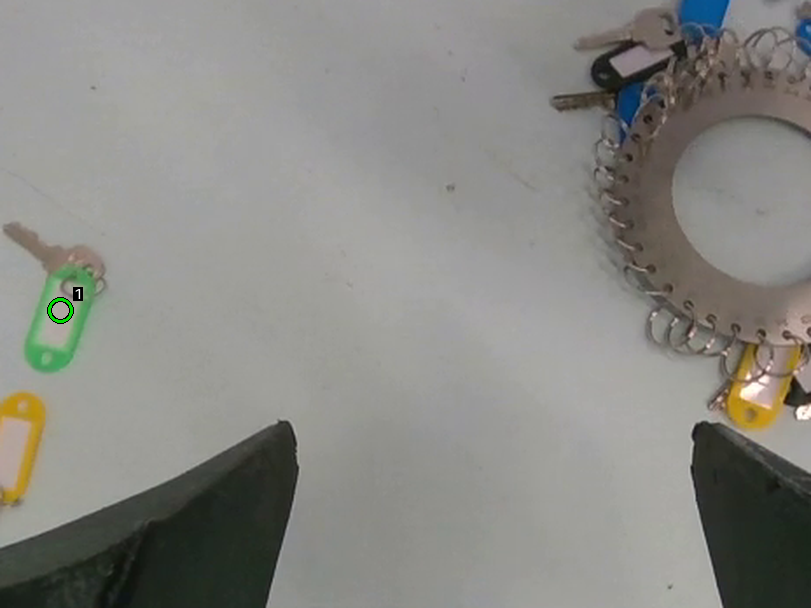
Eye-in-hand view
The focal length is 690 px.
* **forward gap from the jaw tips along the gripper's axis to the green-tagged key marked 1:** 0.132 m
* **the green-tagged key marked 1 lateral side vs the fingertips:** left
